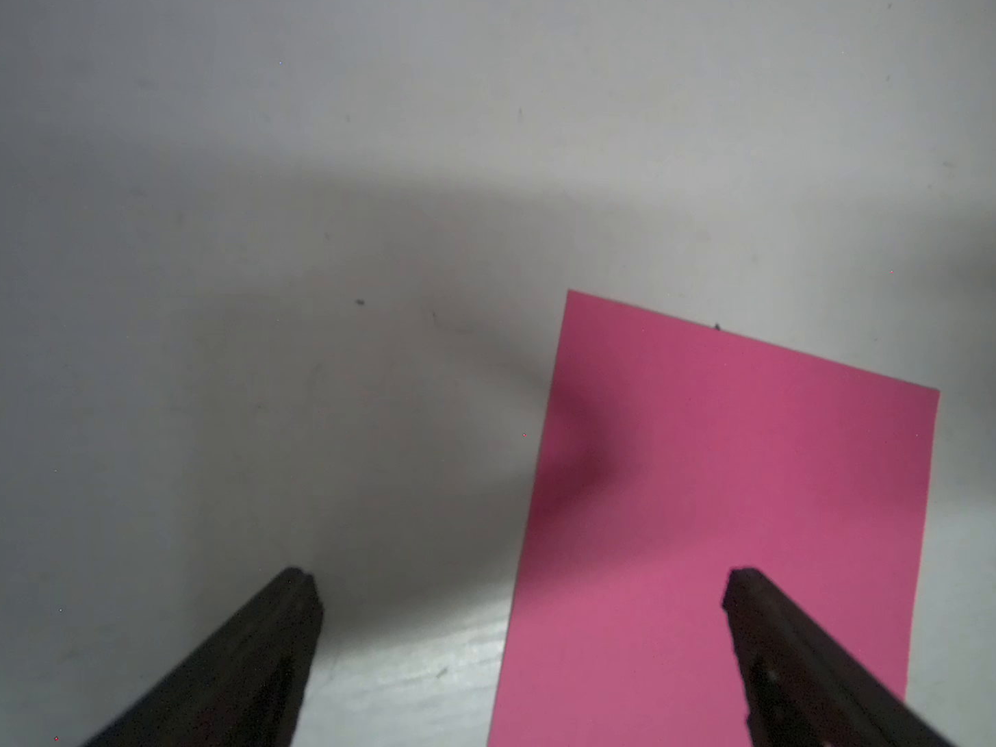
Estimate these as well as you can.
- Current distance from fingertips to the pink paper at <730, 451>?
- Around 7.4 cm
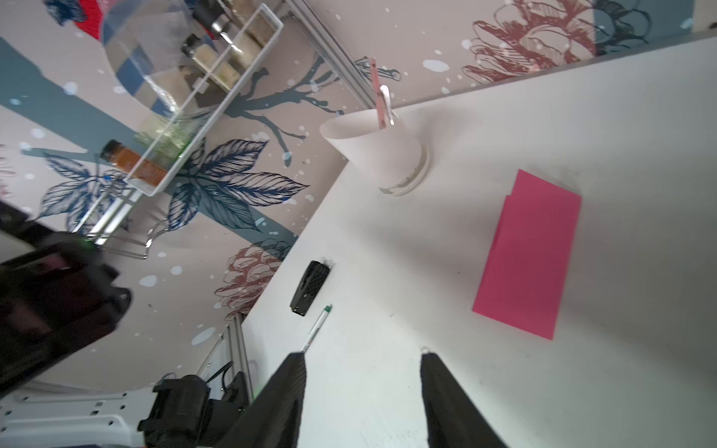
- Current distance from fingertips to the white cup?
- Around 36.0 cm
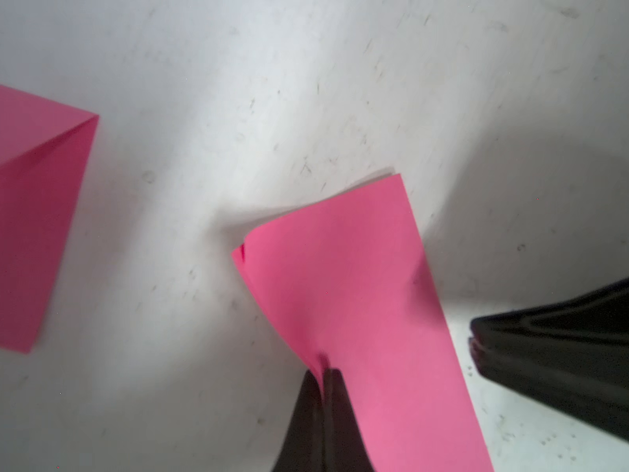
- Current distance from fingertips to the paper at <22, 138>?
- Around 11.7 cm
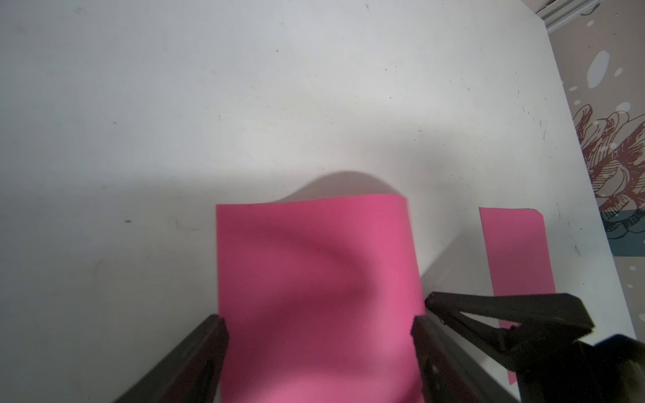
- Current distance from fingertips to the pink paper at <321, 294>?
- Around 1.3 cm
